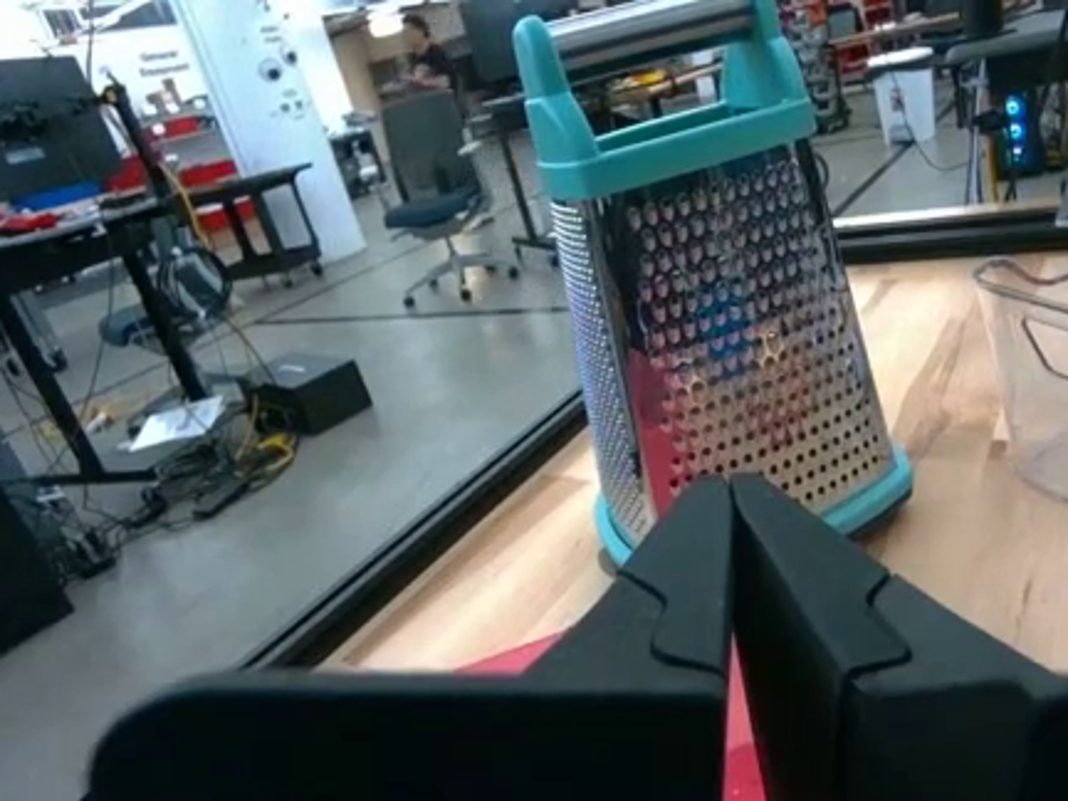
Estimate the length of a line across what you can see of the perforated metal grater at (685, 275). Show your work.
True size ~ 11.6 cm
Edges: (570, 302), (835, 241)
Apparent size = sqrt((835 - 570)**2 + (302 - 241)**2) = 272 px
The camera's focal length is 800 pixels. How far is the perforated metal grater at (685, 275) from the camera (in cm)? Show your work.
Depth = focal length * true size / apparent size = 800 * 11.6 / 272 = 34.1 cm
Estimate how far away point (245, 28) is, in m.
4.556
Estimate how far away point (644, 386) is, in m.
0.331
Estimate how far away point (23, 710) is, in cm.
182.3
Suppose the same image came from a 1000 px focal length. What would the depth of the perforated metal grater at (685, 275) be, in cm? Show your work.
Depth = focal length * true size / apparent size = 1000 * 11.6 / 272 = 42.6 cm
